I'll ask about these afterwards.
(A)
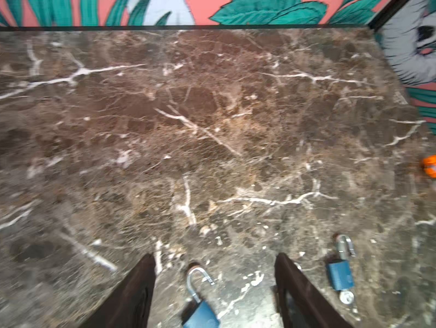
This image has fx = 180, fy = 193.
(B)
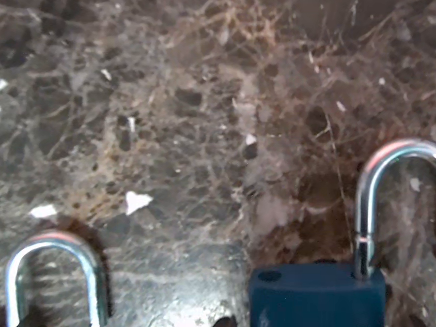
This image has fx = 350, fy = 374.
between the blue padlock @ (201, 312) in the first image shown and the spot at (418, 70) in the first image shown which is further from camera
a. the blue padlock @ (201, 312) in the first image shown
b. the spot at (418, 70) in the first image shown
b
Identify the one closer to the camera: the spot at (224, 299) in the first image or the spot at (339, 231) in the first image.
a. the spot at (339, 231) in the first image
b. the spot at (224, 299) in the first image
b
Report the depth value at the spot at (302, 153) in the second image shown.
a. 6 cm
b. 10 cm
b
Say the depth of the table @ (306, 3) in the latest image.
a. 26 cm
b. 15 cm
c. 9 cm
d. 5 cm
c
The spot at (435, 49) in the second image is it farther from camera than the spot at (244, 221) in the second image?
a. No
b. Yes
a
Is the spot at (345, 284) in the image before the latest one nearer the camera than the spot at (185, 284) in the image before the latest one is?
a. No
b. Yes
a
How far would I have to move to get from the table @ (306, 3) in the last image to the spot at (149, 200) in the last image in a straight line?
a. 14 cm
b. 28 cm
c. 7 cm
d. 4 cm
c
